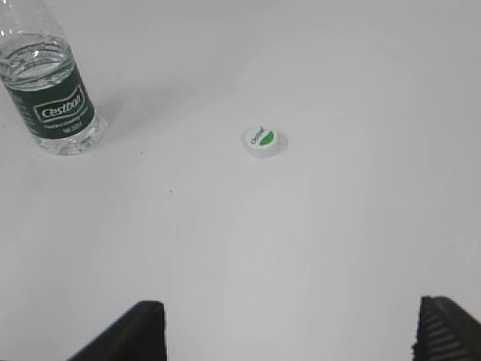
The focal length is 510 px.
Q1. How much further along its pointing direction must the tool tip go to reach the level of the bottle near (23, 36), in metres?
A1. 0.288 m along the approach axis.

Q2. Should the TCP slide left or right to align with the bottle?
A2. Pretty sure it's left.

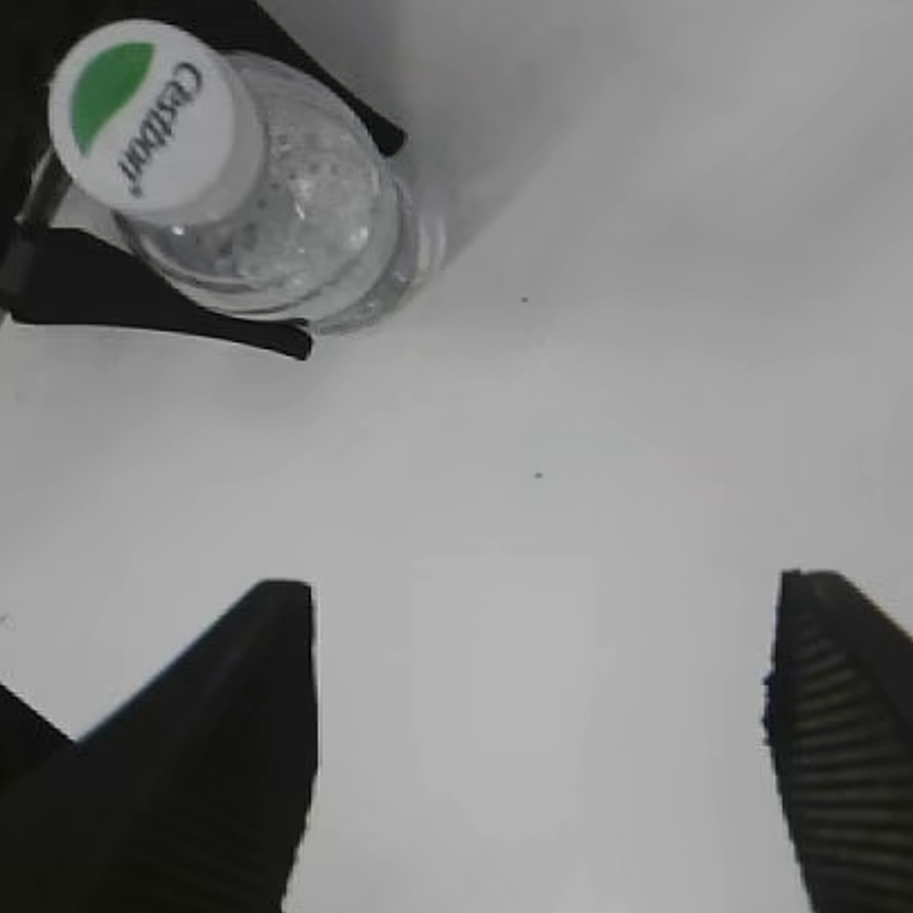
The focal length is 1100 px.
Q3. How much further along its pointing direction must the tool tip go to reach the level of the white cap, in metres?
A3. 0.086 m along the approach axis.

Q4. Should the TCP slide left or right to align with the white cap?
A4. Pretty sure it's left.

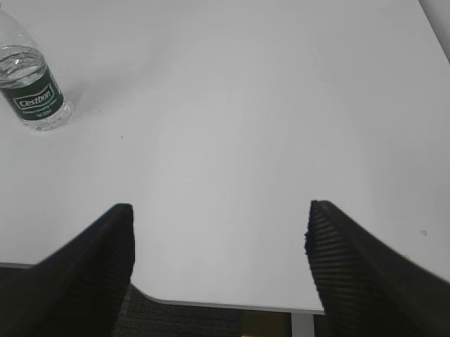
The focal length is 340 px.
Q5. How much further along its pointing direction must the tool tip go to reach the level of the bottle, in metres?
A5. 0.283 m along the approach axis.

Q6. Should the TCP slide left or right to align with the bottle?
A6. Pretty sure it's left.

